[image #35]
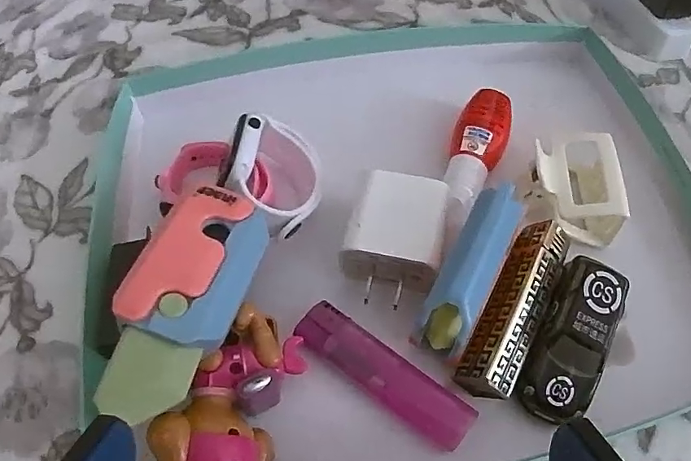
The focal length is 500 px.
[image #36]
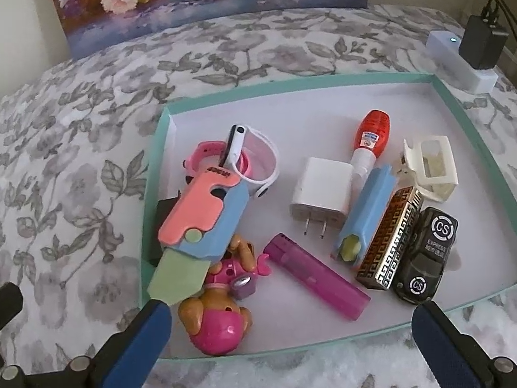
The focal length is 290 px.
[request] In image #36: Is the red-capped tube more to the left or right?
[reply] right
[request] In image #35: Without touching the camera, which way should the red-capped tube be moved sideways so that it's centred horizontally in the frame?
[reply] left
